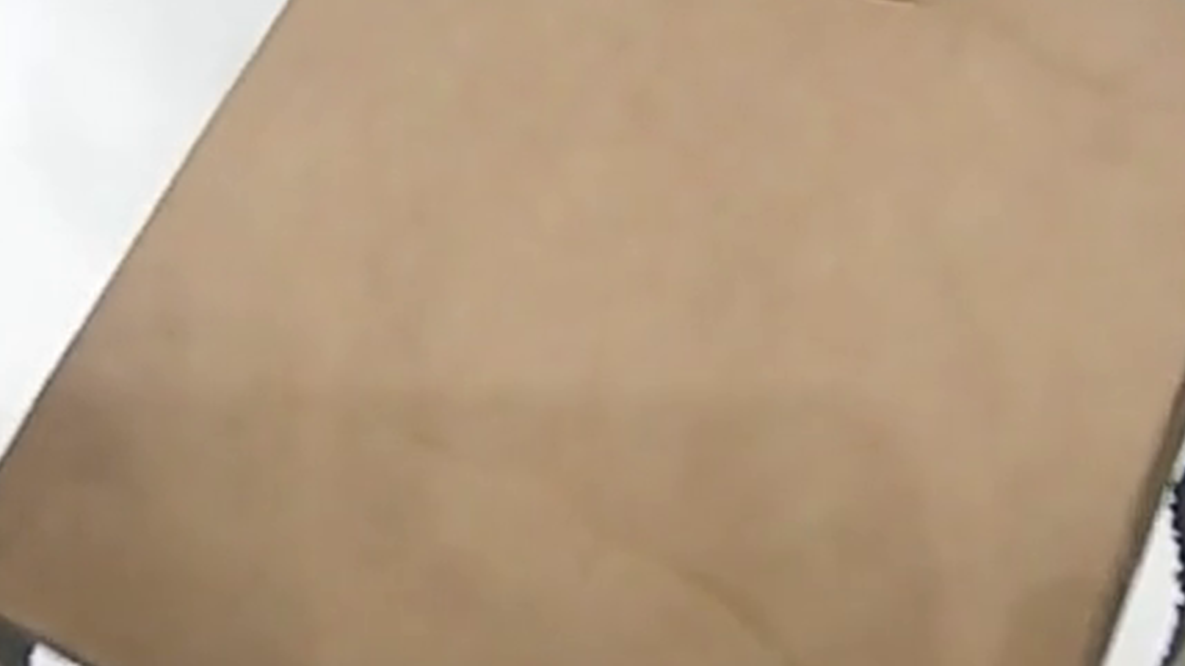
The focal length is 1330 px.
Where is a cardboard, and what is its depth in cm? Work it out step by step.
Pixel: (625, 418)
Opposite edges: (221, 105), (1127, 578)
Span in pixels = sqrt((1127 - 221)^2 + (578 - 105)^2) = 1022 px
Actual span ≈ 7.8 cm
Distance from the camera = focal length * actual span / span in pixels = 1330 * 7.8 / 1022 = 10.2 cm
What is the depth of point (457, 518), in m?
0.092
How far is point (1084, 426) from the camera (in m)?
0.099
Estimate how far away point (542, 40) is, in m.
0.108
